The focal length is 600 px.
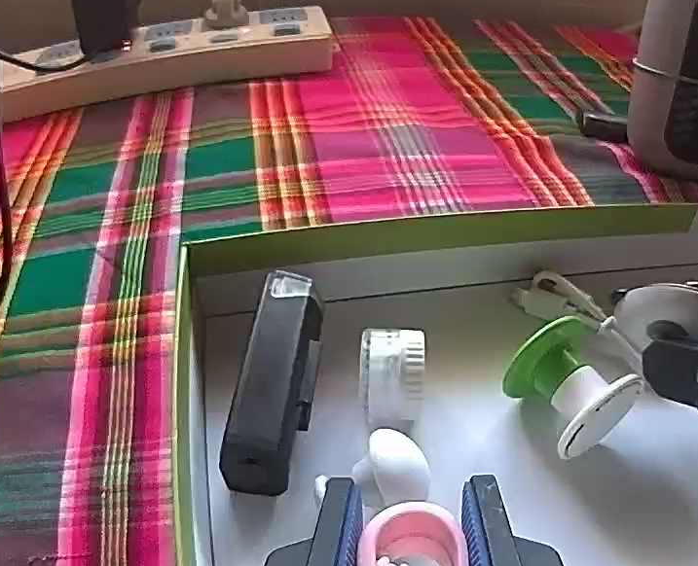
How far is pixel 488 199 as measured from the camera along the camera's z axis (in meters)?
0.275

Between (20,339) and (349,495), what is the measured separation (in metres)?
0.167

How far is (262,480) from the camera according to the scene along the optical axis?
6.21 inches

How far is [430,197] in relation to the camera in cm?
27.4

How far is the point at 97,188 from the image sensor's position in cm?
28.7

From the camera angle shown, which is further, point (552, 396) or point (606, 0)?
point (606, 0)

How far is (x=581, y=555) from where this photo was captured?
14.9cm

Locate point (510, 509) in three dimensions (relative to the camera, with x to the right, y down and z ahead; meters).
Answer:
(0.046, 0.065, 0.161)

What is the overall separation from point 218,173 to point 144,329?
10.4cm

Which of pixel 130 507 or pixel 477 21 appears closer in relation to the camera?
pixel 130 507

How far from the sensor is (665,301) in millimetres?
151

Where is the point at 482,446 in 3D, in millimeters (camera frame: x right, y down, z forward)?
(41, 50, 176)

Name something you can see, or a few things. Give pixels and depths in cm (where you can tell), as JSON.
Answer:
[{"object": "pink curved clip", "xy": [410, 557]}, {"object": "power strip", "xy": [157, 66], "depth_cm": 36.0}, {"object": "white round cap", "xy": [392, 372], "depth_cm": 16.8}]

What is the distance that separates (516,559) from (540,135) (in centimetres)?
29.1

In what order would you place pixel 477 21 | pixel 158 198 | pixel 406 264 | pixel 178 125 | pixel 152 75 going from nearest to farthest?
pixel 406 264 < pixel 158 198 < pixel 178 125 < pixel 152 75 < pixel 477 21

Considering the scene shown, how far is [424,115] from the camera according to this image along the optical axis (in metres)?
0.341

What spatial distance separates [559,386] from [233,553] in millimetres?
105

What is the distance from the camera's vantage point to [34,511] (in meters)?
0.160
